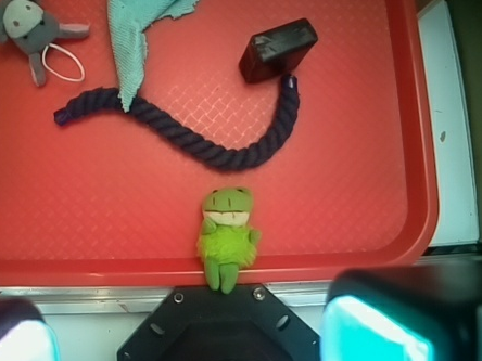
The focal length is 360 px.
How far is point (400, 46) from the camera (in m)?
0.30
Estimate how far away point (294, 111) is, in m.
0.29
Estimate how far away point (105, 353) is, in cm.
28.4
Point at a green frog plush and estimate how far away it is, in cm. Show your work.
Position in the image: (228, 241)
Edge pixels: (229, 188), (229, 293)
Apparent size = 293 - 188 = 105 px
Actual size ≈ 7.6 cm
Distance from the camera = focal length · actual size / apparent size = 360 · 7.6 / 105 = 26.1 cm
